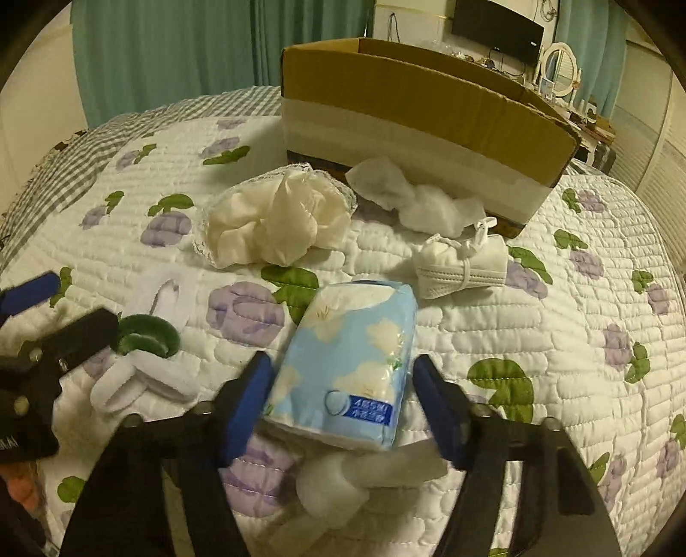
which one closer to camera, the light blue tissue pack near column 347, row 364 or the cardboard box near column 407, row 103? The light blue tissue pack
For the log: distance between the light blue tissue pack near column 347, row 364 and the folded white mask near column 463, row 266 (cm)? Roughly 8.3 cm
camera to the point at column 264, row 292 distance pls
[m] Roughly 0.150 m
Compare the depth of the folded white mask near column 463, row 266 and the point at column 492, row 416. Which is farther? The folded white mask near column 463, row 266
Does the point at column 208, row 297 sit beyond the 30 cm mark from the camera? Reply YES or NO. NO
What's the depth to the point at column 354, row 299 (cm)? Roughly 11.7 cm
